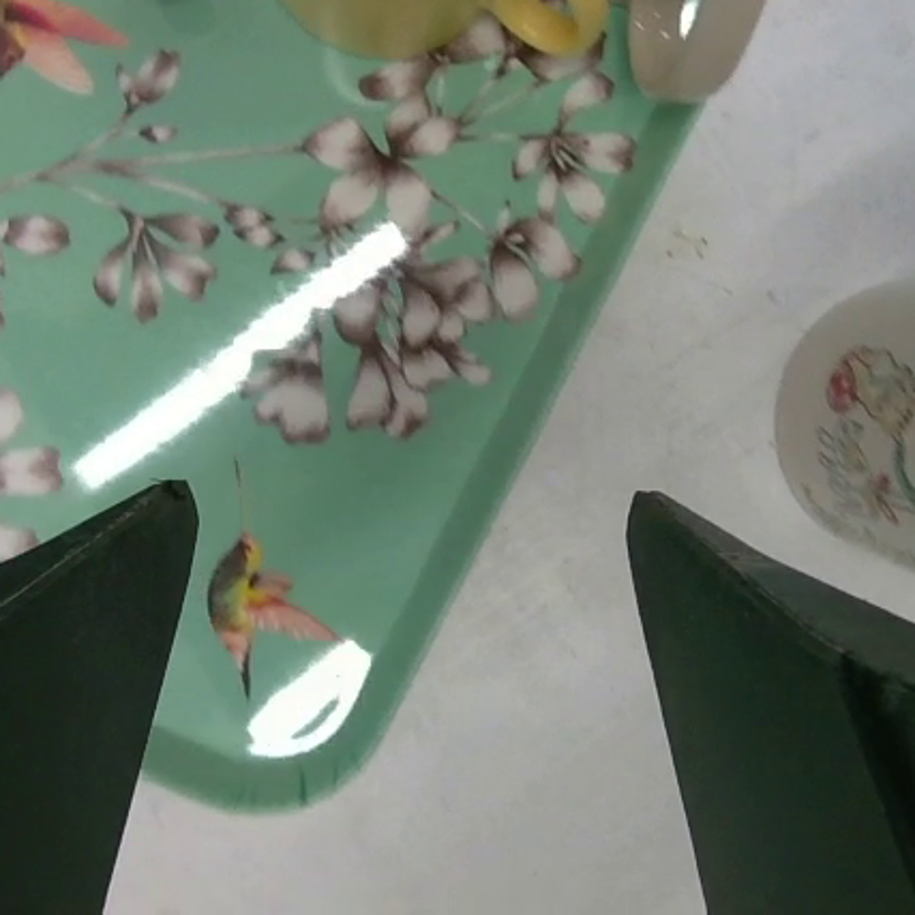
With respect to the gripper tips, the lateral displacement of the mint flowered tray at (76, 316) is 12 cm to the left.
